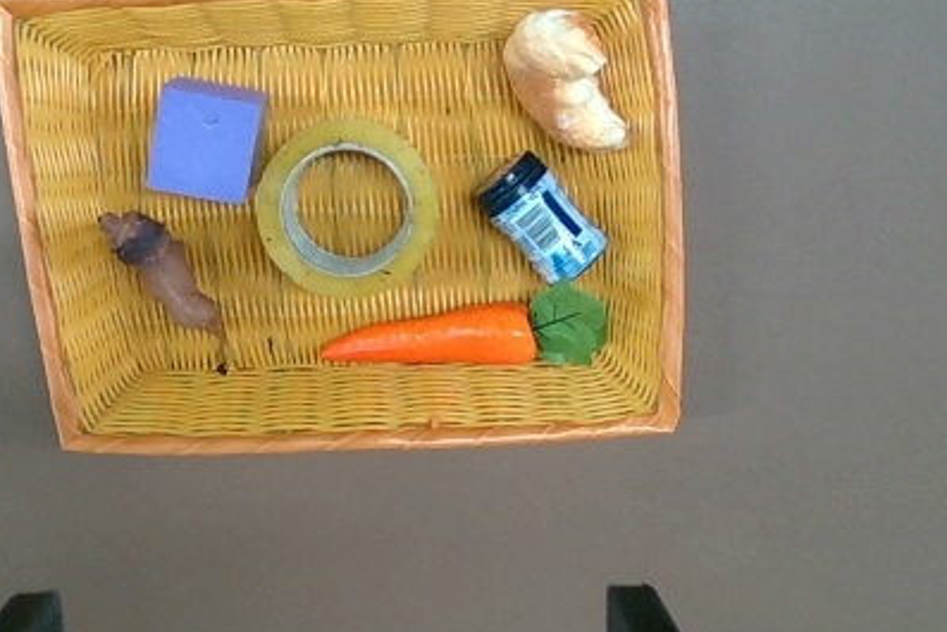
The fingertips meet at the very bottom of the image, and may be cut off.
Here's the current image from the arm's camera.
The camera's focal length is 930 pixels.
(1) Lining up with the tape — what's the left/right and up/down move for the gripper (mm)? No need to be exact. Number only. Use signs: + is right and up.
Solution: [-24, 5]
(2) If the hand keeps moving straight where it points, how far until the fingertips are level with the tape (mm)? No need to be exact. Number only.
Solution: 421
